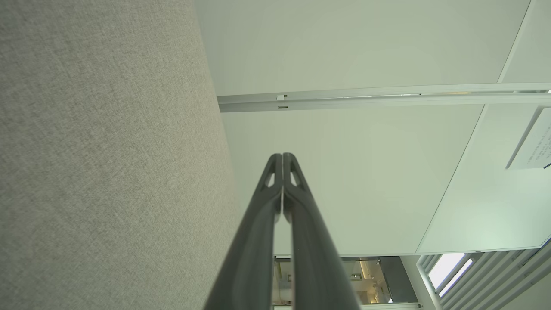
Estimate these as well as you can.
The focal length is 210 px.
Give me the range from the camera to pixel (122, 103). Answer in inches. I'd estimate 7.0 inches.
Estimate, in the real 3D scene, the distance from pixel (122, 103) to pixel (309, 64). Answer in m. Roughly 0.603 metres.
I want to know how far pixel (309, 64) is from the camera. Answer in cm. 68.0 centimetres from the camera.
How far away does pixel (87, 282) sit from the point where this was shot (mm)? 145 millimetres from the camera.
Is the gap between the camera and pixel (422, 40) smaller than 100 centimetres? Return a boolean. True
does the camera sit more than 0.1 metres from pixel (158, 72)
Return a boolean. True
